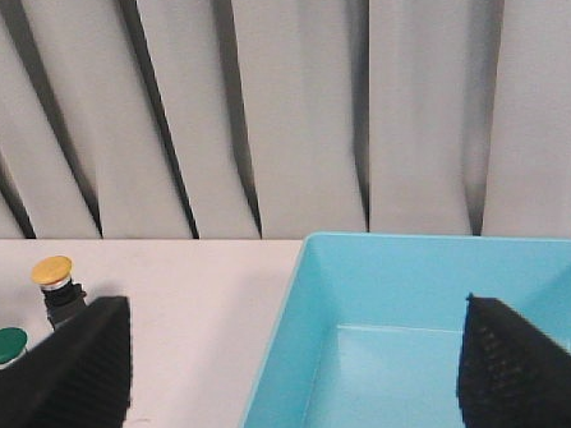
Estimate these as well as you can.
What's the depth of the surface at column 211, row 70 in this frame?
a) 60.7 centimetres
b) 30.7 centimetres
a
distance from camera to the surface at column 558, row 331?
a) 139.1 centimetres
b) 87.0 centimetres
c) 34.0 centimetres
d) 54.4 centimetres
d
Could you estimate how far the surface at column 367, row 10 is from the camera?
a) 30.6 centimetres
b) 56.4 centimetres
c) 190.7 centimetres
d) 103.7 centimetres
b
If I'm looking through this camera, how far away is the surface at column 478, row 188?
a) 257.4 centimetres
b) 131.0 centimetres
c) 505.6 centimetres
d) 66.7 centimetres
d
how far away is the surface at column 41, row 21 from the camera in this shot
a) 264.2 centimetres
b) 61.2 centimetres
c) 127.2 centimetres
b
please estimate depth for the surface at column 534, row 92
a) 106.2 centimetres
b) 56.2 centimetres
c) 29.7 centimetres
d) 15.7 centimetres
b
